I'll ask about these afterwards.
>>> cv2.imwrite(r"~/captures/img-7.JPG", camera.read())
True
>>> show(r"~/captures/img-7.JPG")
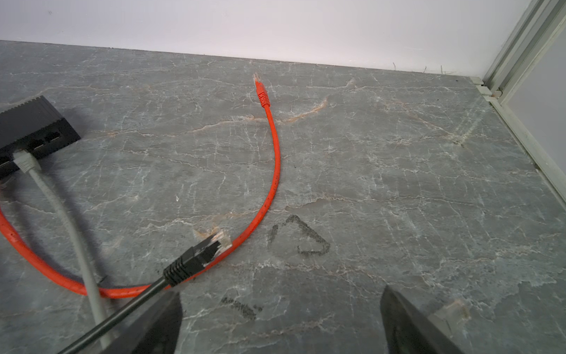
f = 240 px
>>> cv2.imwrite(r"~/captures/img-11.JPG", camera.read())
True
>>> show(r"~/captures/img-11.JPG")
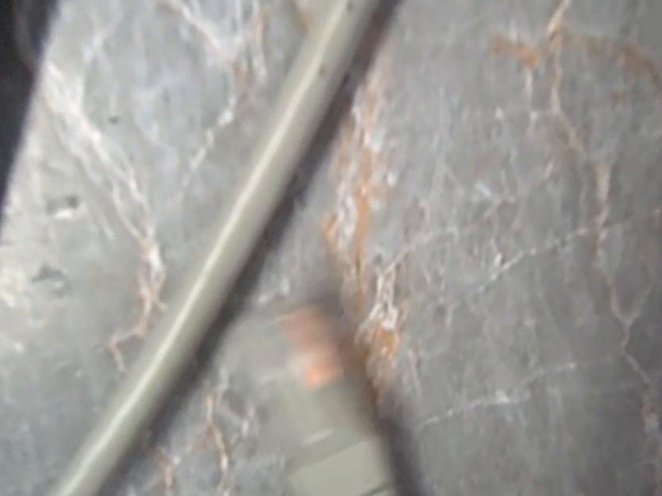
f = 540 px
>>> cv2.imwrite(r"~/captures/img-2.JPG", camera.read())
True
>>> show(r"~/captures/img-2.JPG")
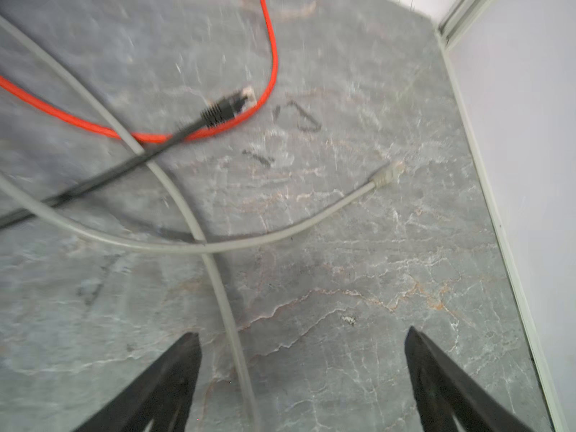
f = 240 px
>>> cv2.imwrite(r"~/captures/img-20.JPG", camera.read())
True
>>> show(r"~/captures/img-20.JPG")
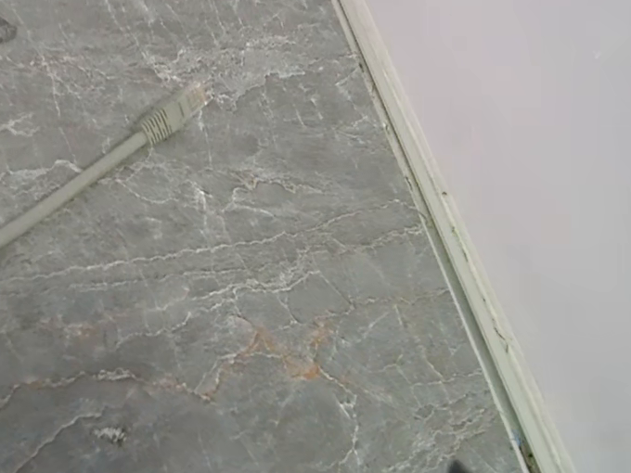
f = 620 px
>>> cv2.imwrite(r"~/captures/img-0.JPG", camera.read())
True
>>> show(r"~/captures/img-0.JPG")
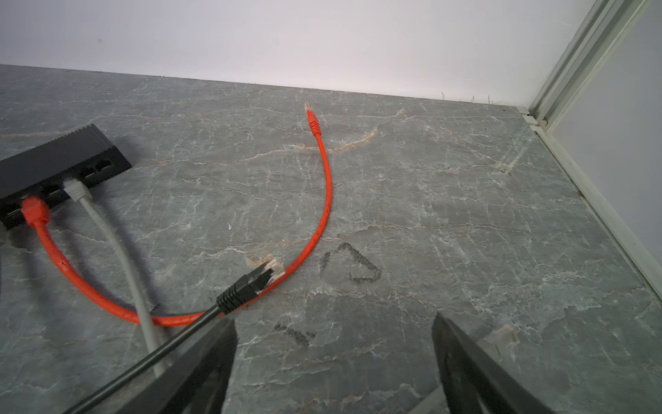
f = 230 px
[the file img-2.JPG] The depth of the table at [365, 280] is 20 cm.
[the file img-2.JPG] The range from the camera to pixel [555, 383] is 25 cm.
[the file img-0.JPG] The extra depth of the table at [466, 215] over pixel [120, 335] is 7 cm.
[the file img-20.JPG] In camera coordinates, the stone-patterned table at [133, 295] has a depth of 24 cm.
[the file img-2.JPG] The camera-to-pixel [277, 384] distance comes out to 16 cm.
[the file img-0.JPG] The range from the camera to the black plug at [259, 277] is 14 cm.
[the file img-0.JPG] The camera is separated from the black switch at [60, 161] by 23 cm.
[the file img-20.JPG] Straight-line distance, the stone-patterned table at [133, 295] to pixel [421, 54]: 30 cm.
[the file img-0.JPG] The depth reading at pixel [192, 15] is 37 cm.
